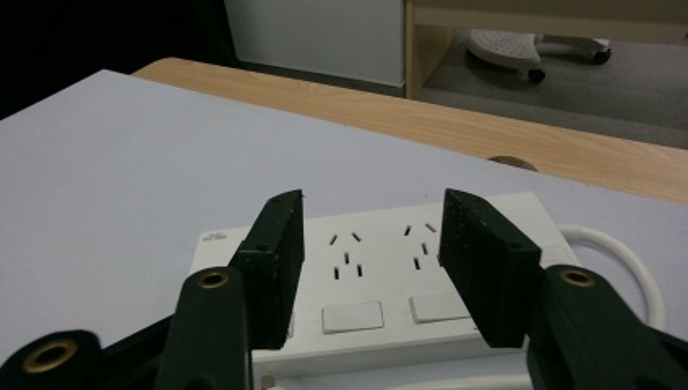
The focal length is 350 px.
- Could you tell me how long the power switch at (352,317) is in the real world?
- 2.8 centimetres.
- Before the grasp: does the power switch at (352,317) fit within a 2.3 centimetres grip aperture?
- Yep.
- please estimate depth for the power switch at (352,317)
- 17.2 centimetres.
